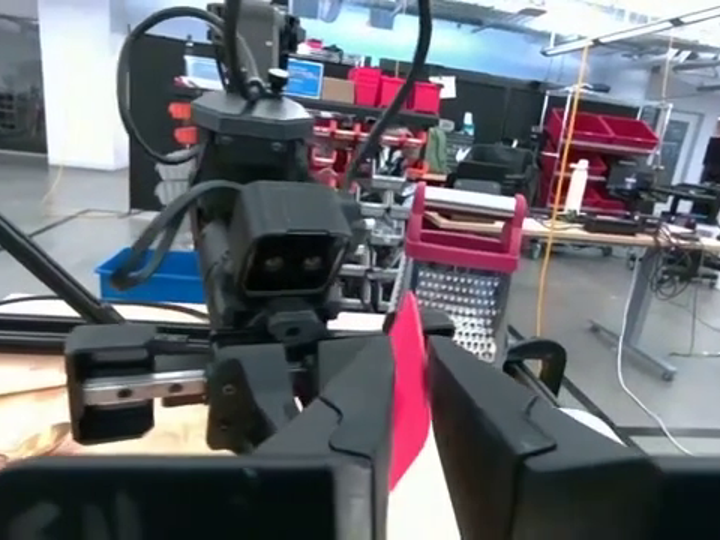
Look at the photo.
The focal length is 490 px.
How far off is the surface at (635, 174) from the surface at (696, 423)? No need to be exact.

roughly 1.9m

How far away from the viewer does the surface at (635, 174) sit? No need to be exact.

roughly 3.5m

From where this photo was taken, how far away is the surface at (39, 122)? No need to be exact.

roughly 4.8m

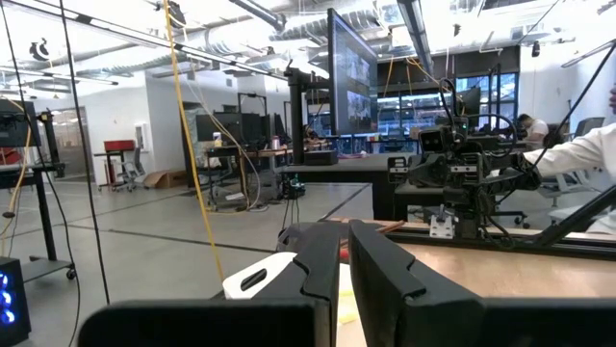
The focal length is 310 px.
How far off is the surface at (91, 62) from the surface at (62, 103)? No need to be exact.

roughly 0.9m

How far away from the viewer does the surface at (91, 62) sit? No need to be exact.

roughly 5.4m

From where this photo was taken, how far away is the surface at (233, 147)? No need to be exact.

roughly 4.9m

